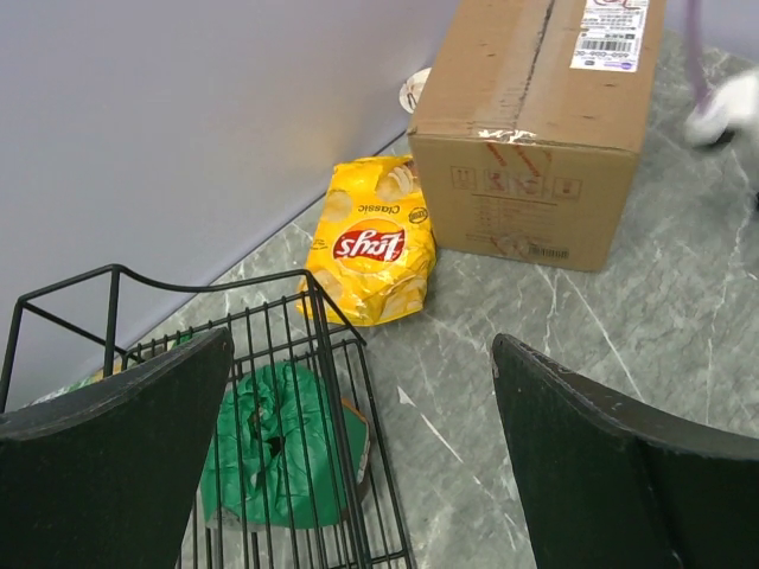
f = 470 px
sideways move needed to align with the white printed shipping label near [610, 42] in cm? right 19.9 centimeters
how far is the yellow bag near [372, 249] in front of gripper along the direction its pointing
(in cm) about 29.9 centimeters
How far is the white printed shipping label near [610, 42] from where the picture was taken in cm? about 39.0 centimeters
